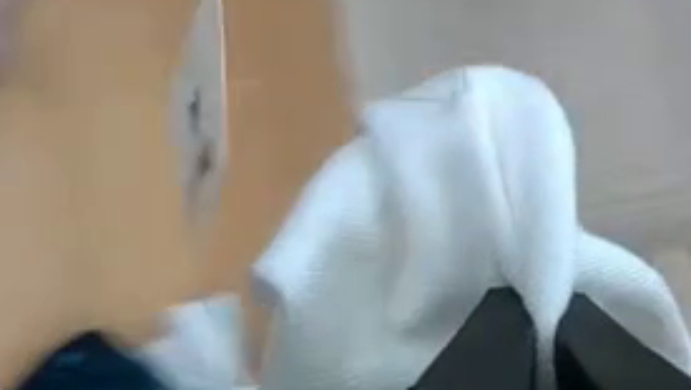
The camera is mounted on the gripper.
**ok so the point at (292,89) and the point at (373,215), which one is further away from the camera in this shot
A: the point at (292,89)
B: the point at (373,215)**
A

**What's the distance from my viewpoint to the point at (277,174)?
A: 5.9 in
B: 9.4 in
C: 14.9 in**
C

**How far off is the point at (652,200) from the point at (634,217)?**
0.4 in.

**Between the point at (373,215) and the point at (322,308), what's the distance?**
0.6 in.

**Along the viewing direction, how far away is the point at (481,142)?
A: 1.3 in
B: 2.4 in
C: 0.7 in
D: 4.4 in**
D

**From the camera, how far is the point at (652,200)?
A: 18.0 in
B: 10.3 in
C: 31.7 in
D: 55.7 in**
B

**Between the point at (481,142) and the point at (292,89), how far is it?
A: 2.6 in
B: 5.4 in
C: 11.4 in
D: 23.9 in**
C

